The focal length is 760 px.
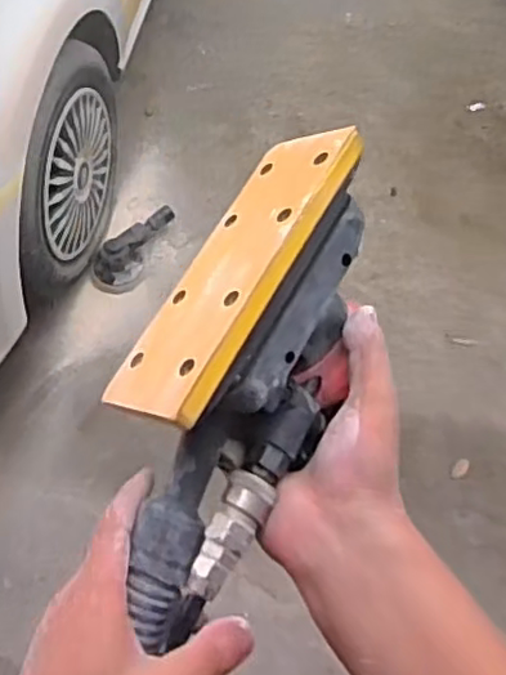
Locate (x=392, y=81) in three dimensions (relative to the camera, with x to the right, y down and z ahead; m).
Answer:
(0.416, -0.769, 2.232)

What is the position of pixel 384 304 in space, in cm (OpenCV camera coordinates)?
(32.9, -9.2, 197.5)

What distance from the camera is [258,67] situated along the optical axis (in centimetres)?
225.4

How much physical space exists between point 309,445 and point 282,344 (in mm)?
61

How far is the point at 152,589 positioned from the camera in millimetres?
400

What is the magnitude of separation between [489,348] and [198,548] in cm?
157.2

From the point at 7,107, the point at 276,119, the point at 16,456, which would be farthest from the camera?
the point at 276,119

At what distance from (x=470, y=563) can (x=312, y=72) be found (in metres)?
1.411

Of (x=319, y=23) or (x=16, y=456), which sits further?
(x=319, y=23)

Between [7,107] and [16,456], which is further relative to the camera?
[16,456]

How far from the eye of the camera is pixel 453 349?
188.3 centimetres

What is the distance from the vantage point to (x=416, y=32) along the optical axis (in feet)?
7.462

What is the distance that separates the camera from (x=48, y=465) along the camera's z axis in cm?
163.7

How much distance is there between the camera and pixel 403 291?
1.953m

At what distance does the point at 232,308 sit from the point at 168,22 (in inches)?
83.83

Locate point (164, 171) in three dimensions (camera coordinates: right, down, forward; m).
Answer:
(-0.255, -0.477, 2.114)

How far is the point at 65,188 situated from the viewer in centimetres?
162.1

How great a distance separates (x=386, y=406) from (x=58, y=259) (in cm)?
138.6

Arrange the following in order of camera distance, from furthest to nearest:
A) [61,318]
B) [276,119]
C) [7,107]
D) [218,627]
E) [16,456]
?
[276,119], [61,318], [16,456], [7,107], [218,627]

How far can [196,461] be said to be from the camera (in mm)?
423

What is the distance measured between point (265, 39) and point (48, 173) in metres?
1.078

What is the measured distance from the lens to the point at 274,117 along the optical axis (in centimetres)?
216.3
